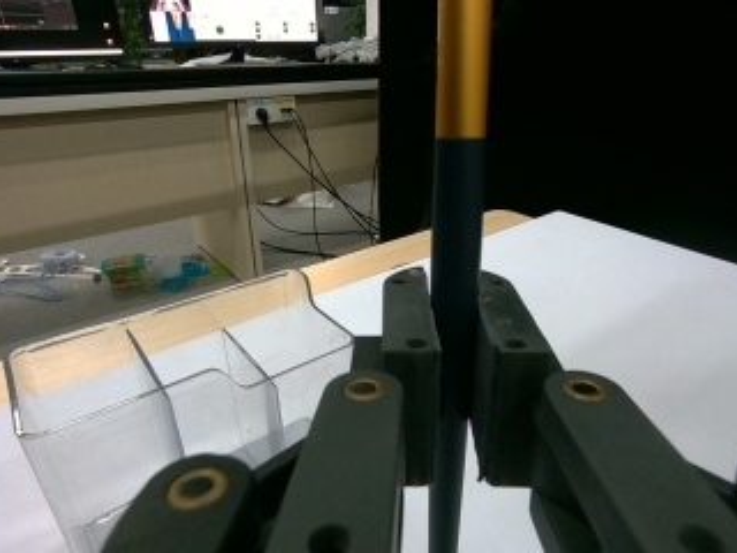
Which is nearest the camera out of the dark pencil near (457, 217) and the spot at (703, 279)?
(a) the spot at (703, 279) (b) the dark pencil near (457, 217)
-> (b) the dark pencil near (457, 217)
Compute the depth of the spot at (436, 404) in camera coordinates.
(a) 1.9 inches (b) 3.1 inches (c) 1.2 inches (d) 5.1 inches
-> (b) 3.1 inches
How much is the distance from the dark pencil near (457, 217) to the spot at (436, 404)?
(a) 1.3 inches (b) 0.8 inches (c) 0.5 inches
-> (a) 1.3 inches
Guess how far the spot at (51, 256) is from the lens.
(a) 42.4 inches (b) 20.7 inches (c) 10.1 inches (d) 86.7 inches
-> (d) 86.7 inches
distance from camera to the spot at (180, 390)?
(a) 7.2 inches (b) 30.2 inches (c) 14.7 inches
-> (a) 7.2 inches
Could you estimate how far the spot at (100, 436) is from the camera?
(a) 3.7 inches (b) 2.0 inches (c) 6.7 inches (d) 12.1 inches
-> (c) 6.7 inches
